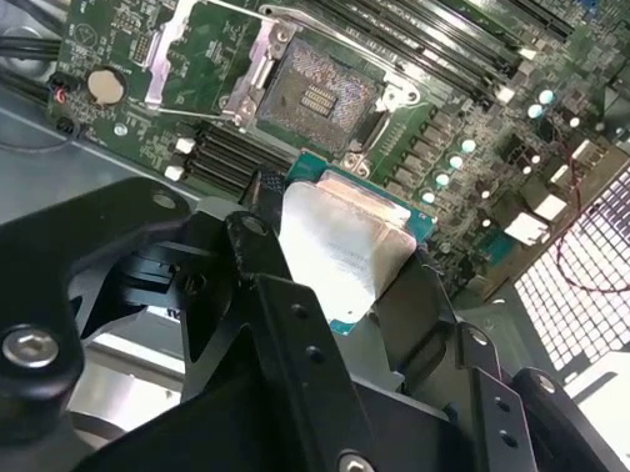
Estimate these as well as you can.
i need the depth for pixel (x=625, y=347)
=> 0.228 metres or so.
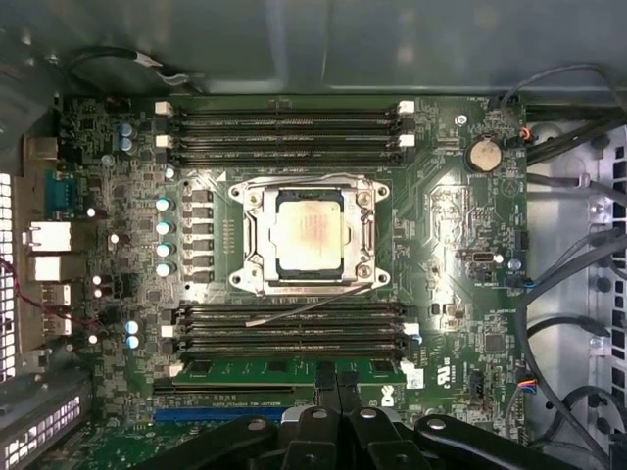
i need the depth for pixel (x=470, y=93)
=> 0.250 metres or so.
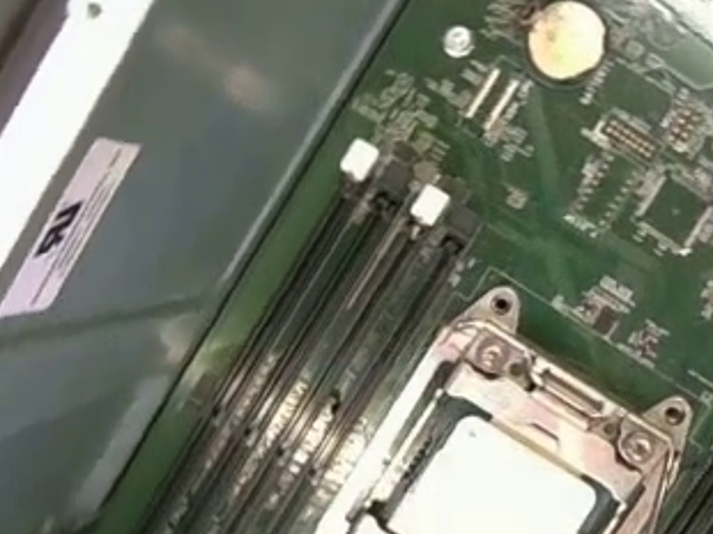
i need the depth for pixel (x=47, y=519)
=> 0.242 metres or so.
